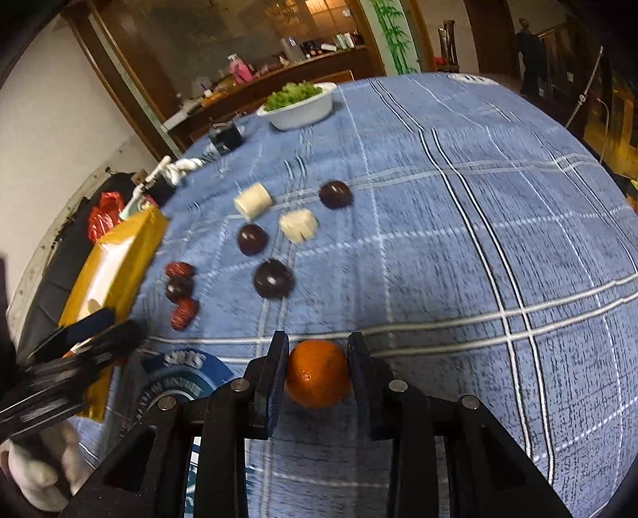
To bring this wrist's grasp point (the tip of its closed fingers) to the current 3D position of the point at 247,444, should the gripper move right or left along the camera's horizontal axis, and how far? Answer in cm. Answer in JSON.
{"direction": "left", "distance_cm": 4.1}

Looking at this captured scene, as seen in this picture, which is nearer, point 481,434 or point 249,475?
point 481,434

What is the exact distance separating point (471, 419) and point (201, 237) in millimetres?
284

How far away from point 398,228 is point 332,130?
0.23 metres

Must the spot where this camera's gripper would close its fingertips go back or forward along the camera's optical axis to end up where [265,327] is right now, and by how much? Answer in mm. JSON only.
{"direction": "forward", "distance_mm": 31}

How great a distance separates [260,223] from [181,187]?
300 mm

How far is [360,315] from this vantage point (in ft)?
0.46

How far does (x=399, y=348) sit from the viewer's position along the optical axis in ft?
0.40

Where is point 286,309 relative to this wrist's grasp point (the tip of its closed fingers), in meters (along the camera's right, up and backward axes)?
(-0.020, 0.014, -0.034)

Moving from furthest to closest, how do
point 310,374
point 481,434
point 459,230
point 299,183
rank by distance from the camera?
point 299,183, point 459,230, point 310,374, point 481,434

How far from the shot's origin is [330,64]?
30.14 inches

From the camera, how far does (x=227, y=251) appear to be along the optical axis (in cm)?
22.4

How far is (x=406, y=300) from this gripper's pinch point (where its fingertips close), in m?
0.06

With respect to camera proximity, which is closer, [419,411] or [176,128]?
[419,411]

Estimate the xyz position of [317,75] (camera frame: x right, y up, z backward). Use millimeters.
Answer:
(12, 880, -814)

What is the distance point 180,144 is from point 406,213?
5.038ft

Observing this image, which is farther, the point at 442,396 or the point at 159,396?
the point at 159,396

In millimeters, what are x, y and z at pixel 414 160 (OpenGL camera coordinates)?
(99, 114, -211)

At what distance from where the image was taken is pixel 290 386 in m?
0.10

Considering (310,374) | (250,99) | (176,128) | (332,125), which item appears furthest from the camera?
(176,128)

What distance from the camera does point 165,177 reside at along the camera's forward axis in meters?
0.39

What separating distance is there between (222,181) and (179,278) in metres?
0.19

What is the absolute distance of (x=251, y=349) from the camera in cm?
15.4

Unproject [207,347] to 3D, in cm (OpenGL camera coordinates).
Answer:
(-8.2, -5.5, -16.8)

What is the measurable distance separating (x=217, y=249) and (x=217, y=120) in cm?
118.2

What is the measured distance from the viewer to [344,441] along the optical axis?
0.10 meters

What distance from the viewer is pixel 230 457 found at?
45mm
